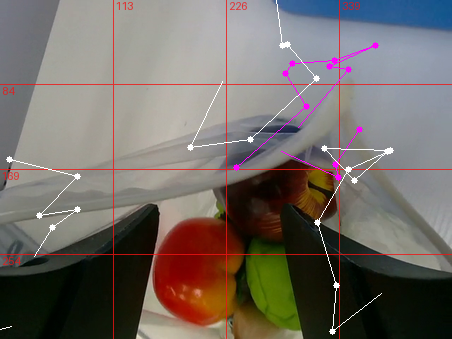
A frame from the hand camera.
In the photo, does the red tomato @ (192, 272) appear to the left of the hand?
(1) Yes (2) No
(1)
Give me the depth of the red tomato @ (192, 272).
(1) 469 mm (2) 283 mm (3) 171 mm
(3)
